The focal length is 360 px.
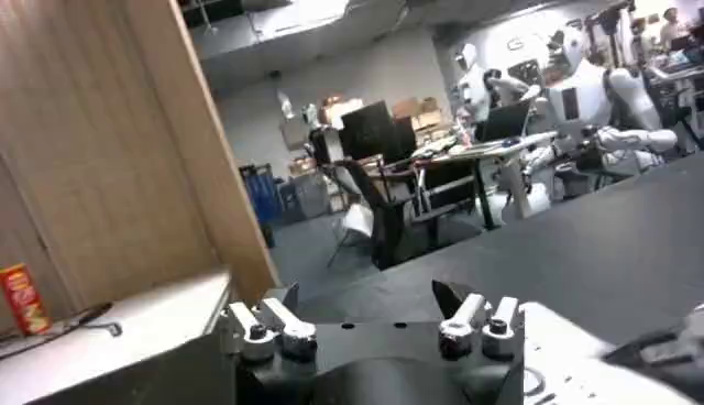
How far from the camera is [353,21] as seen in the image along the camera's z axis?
213.33 inches

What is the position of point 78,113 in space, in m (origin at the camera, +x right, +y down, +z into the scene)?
(-0.944, -0.309, 1.254)

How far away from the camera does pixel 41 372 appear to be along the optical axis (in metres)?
0.757

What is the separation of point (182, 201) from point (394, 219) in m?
0.921

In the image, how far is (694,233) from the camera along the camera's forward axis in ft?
1.500

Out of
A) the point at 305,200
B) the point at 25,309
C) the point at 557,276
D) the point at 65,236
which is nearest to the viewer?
the point at 557,276

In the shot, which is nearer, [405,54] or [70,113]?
[70,113]

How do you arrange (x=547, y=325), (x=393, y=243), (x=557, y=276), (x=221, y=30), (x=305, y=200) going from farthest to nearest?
(x=305, y=200) → (x=221, y=30) → (x=393, y=243) → (x=557, y=276) → (x=547, y=325)

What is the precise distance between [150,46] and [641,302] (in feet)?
4.751

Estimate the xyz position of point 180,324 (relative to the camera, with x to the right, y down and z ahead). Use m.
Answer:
(-0.366, 0.263, 0.783)

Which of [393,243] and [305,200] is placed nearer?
[393,243]

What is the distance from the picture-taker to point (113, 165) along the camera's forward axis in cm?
130.3

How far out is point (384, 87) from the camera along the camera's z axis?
5630mm

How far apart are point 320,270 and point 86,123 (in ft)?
8.260

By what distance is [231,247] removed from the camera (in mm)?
1261

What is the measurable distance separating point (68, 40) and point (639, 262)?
167.0 cm

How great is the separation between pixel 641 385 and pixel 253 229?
3.108 ft

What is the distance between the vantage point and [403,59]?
5.575 m

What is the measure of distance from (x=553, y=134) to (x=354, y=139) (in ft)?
4.055

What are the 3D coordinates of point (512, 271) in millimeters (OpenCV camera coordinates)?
(233, 98, 519)

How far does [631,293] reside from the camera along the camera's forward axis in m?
0.387

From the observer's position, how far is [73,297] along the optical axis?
127.2 cm

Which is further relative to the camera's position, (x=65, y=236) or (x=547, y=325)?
(x=65, y=236)
